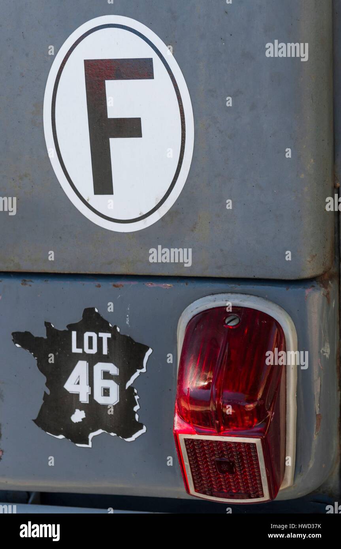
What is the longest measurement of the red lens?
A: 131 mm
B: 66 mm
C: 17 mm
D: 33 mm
A: 131 mm
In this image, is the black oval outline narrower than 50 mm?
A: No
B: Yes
A: No
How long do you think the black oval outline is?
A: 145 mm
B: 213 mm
A: 145 mm
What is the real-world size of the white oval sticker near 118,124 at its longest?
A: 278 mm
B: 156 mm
B: 156 mm
